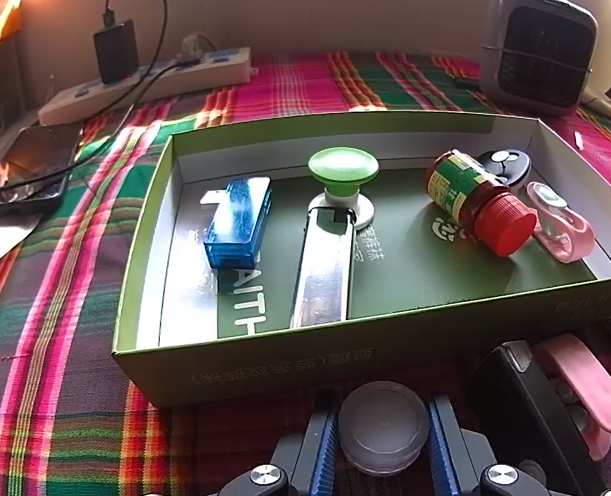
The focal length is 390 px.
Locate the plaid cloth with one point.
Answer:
(37, 440)

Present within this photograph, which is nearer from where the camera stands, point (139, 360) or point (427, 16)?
point (139, 360)

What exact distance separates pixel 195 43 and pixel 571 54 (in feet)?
1.315

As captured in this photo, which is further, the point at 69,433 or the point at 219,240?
the point at 219,240

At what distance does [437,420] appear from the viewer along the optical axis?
3.64 inches

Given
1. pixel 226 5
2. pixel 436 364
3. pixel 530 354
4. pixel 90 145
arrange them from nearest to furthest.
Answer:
pixel 530 354
pixel 436 364
pixel 90 145
pixel 226 5

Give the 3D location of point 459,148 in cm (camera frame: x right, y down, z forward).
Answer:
(9.8, -6.9, 23.5)

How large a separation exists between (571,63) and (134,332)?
1.375 feet

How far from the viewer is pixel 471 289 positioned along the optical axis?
15.9cm

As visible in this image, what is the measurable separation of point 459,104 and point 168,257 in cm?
30.2

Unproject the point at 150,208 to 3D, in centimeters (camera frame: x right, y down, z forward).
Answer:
(-7.0, -1.9, 16.4)

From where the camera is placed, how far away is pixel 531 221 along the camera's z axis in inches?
6.27

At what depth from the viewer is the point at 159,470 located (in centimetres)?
10.9

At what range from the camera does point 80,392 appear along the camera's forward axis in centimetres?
13.2

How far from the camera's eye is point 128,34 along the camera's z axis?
355 mm

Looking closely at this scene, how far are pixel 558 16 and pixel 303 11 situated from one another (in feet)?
1.024

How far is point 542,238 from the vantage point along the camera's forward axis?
0.588 ft

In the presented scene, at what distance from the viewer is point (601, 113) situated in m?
0.383
